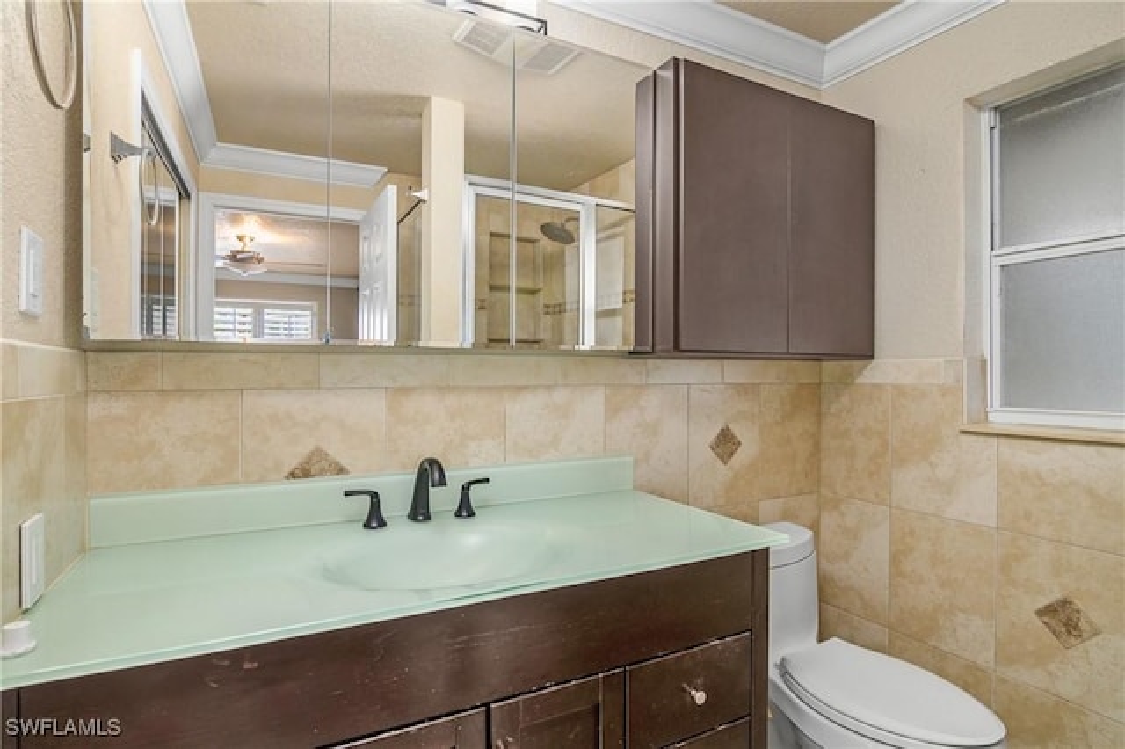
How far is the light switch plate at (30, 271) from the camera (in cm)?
87.8
